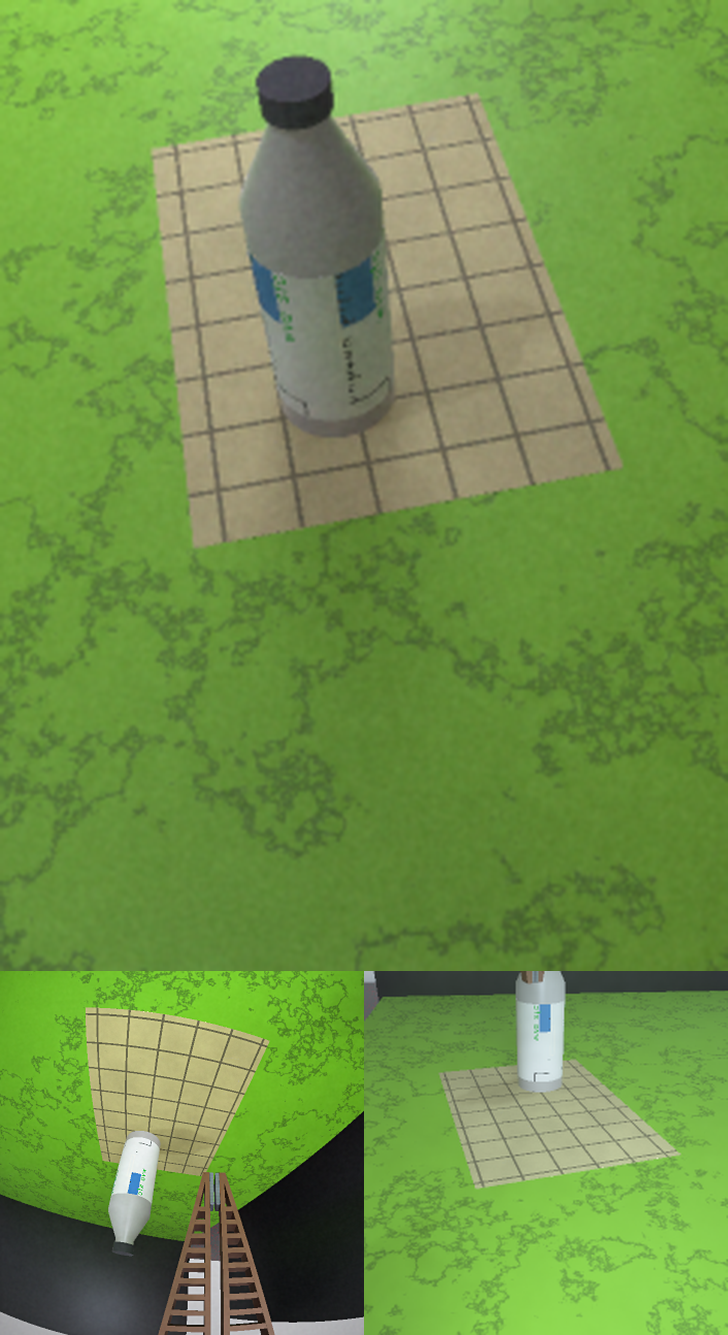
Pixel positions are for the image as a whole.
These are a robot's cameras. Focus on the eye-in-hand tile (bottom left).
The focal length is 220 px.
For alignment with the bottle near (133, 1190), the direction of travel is left.
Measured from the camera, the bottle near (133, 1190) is 0.299m away.
